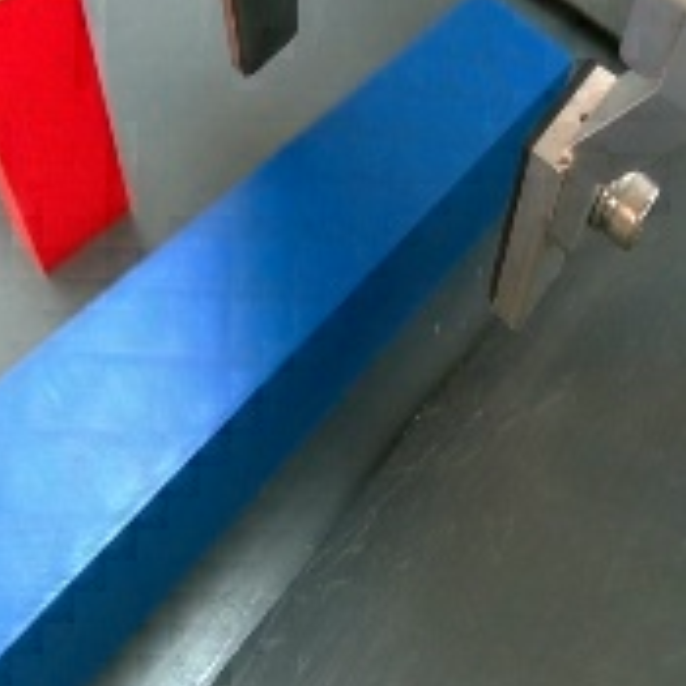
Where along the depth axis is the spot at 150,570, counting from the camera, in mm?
Roughly 129mm from the viewpoint.
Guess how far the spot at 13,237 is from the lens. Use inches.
Looks like 7.3in.
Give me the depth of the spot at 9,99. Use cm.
Approximately 14.5cm.
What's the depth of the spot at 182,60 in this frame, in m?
Approximately 0.224m.
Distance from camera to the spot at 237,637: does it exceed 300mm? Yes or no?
No
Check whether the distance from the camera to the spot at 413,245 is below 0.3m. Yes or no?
Yes
